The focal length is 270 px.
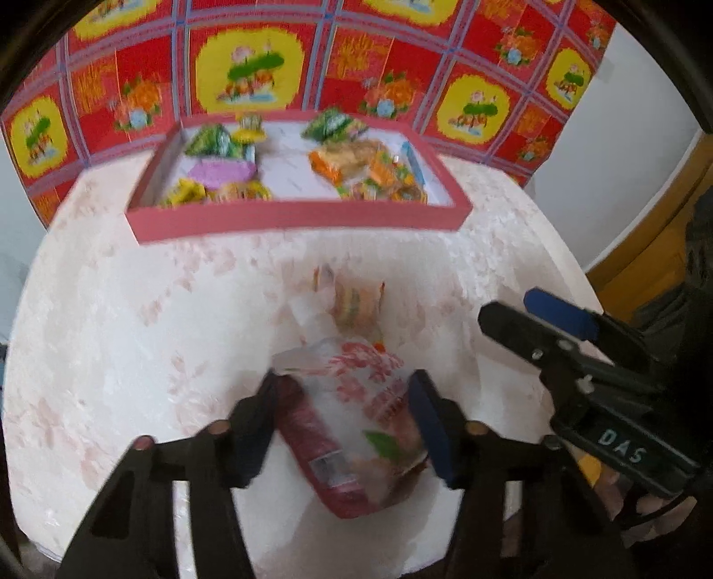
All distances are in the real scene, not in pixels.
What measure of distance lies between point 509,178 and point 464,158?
0.081 meters

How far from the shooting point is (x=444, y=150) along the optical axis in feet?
1.126

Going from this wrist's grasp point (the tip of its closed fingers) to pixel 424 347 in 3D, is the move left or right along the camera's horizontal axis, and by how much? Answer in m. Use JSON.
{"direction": "right", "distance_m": 0.052}

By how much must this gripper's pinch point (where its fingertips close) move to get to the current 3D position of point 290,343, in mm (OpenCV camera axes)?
(-31, -12, 23)

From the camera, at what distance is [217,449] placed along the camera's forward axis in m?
0.064

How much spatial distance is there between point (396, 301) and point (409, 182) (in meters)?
0.106

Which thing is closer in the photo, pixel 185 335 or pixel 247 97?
pixel 185 335

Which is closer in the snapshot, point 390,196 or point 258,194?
point 258,194

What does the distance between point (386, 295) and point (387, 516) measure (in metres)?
0.140

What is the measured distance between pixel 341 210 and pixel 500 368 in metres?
0.165

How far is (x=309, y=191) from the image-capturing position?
22.2 cm

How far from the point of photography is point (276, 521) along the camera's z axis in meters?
0.102

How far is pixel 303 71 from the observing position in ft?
0.691

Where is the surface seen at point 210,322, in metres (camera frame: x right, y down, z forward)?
(-0.080, 0.011, 0.148)

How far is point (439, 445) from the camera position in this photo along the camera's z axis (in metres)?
0.075

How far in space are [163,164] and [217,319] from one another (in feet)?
0.595

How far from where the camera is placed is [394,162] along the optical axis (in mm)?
211

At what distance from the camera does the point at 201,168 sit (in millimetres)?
189

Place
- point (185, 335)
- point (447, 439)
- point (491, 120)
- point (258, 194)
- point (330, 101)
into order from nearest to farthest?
point (447, 439) → point (185, 335) → point (258, 194) → point (330, 101) → point (491, 120)

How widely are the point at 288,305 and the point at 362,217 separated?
0.293ft

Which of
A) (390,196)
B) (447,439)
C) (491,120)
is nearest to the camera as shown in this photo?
(447,439)

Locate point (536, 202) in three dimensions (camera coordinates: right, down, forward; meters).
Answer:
(0.420, -0.222, 0.461)

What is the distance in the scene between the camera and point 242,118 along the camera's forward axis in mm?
203

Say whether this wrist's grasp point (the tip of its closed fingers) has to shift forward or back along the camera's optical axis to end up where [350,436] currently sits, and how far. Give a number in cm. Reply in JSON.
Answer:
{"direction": "back", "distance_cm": 3.5}

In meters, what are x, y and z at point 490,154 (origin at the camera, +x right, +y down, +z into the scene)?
(0.241, -0.247, 0.355)

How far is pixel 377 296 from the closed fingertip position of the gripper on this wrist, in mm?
58

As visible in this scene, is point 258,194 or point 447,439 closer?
point 447,439
